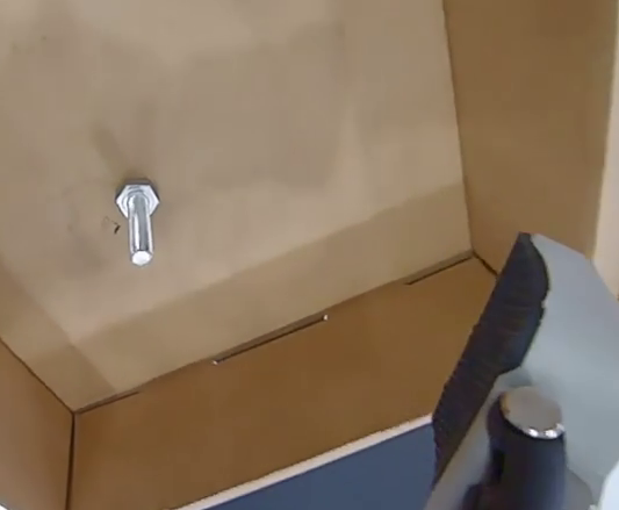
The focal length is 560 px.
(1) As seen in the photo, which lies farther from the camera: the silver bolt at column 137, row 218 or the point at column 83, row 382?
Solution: The point at column 83, row 382.
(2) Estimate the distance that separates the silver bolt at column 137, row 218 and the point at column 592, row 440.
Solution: 14.4 centimetres.
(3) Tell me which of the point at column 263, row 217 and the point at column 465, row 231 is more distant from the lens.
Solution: The point at column 465, row 231.
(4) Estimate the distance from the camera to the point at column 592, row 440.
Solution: 8.8 centimetres.
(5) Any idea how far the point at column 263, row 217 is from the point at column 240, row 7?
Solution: 7.8 centimetres.
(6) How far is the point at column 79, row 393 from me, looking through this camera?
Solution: 24.5 centimetres.
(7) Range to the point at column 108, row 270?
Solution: 21.3 centimetres.
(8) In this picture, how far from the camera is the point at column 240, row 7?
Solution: 17.0 centimetres.
